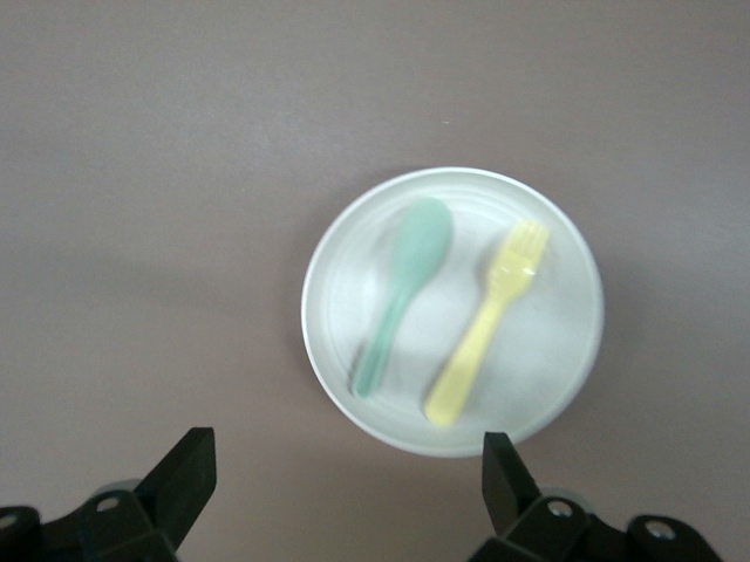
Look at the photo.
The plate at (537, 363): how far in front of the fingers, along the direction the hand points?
About 16.5cm, forward only.
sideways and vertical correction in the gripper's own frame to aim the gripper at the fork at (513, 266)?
Go 10.4cm right and 6.2cm up.
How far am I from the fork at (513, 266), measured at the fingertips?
20.0cm.
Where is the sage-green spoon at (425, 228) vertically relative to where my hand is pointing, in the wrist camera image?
The sage-green spoon is 8.8cm up.
